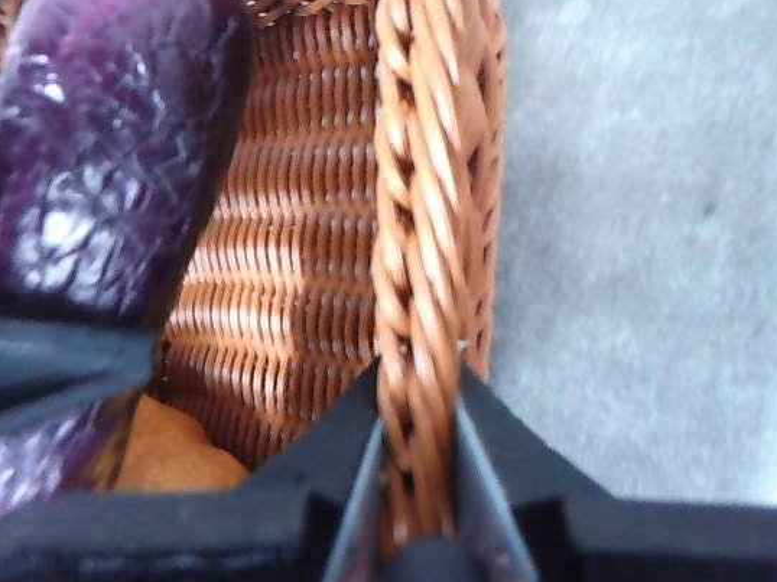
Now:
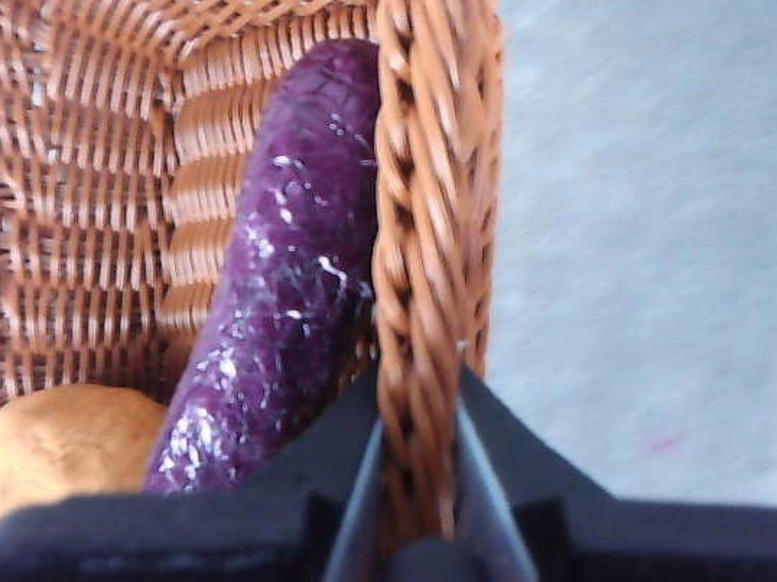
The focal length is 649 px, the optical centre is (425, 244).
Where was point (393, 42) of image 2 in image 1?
moved
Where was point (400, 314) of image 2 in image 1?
moved
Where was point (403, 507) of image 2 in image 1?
moved
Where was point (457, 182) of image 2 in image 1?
moved
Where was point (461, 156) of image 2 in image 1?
moved
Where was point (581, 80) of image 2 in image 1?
out of view
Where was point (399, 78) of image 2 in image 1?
moved
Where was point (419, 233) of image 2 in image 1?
moved
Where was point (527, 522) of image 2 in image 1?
on the gripper
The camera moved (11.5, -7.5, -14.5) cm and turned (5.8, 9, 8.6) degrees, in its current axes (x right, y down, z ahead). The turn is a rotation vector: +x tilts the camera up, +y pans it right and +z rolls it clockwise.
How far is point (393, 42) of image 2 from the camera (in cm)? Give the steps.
Match in image 1: it moved, so can't triangulate
Estimated depth ≈ 11.2 cm
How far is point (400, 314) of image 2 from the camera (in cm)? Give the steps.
Match in image 1: it moved, so can't triangulate
Estimated depth ≈ 10.8 cm
